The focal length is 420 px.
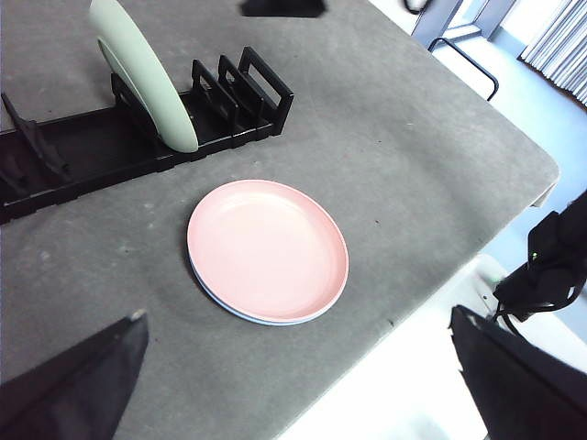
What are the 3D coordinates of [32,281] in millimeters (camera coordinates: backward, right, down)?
(-424, -272, 62)

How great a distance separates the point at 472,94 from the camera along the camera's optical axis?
962 millimetres

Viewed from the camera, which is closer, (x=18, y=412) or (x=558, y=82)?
(x=18, y=412)

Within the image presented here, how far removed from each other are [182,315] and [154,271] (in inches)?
2.43

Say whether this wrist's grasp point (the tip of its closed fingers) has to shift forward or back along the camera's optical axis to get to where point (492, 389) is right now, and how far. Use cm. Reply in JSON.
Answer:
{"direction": "back", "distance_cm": 2.4}

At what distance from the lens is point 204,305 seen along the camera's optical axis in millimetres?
467

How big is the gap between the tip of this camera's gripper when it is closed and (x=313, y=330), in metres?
0.380

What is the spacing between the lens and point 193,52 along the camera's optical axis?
73.0 centimetres

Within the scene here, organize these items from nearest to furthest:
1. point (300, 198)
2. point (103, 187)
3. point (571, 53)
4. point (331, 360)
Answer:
point (331, 360) → point (103, 187) → point (300, 198) → point (571, 53)

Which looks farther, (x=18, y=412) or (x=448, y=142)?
(x=448, y=142)

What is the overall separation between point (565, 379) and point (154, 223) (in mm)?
487

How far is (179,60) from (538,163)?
0.736 m

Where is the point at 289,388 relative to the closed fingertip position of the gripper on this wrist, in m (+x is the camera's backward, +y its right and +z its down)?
(-0.318, -0.013, 0.148)

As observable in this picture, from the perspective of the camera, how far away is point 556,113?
2.933 m

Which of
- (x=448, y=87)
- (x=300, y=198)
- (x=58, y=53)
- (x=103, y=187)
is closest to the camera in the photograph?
(x=103, y=187)

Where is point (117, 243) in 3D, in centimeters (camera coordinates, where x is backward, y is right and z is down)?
(-47.8, -20.9, 2.6)

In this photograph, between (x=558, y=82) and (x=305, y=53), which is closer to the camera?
(x=305, y=53)

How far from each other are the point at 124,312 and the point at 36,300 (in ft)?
0.272

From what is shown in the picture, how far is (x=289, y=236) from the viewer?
0.549 meters

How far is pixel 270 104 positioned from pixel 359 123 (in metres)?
0.196

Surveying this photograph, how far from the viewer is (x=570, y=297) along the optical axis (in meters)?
0.506

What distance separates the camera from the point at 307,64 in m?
0.823

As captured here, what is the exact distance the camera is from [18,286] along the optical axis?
16.45 inches

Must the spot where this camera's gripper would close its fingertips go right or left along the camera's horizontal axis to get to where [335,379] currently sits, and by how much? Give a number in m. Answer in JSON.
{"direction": "right", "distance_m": 0.037}

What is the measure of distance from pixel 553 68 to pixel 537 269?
3275 mm

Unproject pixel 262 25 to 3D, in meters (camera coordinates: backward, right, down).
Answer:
(-0.857, -0.077, -0.401)

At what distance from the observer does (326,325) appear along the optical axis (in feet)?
1.637
